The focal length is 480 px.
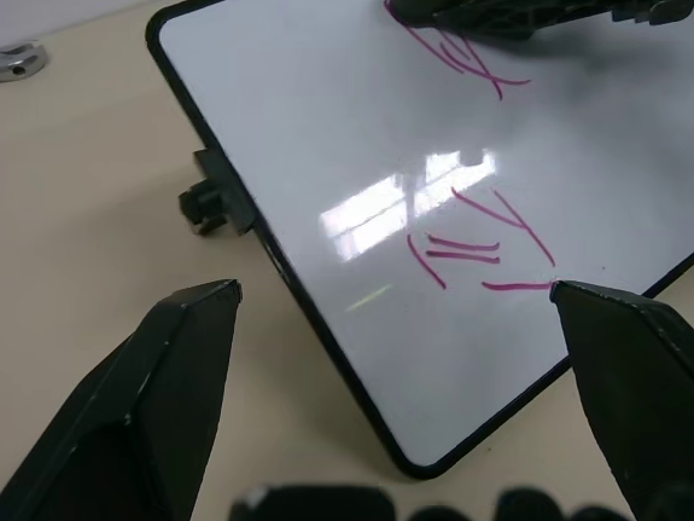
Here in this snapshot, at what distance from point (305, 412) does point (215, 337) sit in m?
0.108

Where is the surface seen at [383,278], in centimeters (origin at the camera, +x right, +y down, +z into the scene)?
(1.4, 0.7, 18.1)

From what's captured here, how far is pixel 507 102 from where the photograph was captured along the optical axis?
21.0cm

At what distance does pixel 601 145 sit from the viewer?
21.8cm

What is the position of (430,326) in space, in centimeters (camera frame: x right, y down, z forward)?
(3.2, 2.5, 18.2)

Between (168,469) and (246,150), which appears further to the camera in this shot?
(246,150)

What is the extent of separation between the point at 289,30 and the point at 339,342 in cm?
12.5

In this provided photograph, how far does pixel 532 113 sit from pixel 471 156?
4.1 centimetres

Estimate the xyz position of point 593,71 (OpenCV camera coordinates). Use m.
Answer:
(0.119, -0.092, 0.225)

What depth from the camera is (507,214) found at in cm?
20.0

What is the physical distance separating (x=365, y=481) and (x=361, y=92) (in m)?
0.149

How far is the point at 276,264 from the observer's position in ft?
0.566

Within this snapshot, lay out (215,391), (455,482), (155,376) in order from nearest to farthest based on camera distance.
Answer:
(155,376) < (215,391) < (455,482)

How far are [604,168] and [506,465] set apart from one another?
140mm

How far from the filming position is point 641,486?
7.2cm

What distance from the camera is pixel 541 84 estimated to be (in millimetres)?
216

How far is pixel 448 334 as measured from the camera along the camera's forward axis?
183mm

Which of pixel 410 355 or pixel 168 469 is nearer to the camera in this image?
pixel 168 469

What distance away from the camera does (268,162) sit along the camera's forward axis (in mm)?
177

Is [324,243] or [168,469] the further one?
[324,243]

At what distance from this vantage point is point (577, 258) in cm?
20.4

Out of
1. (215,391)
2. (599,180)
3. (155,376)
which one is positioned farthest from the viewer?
(599,180)
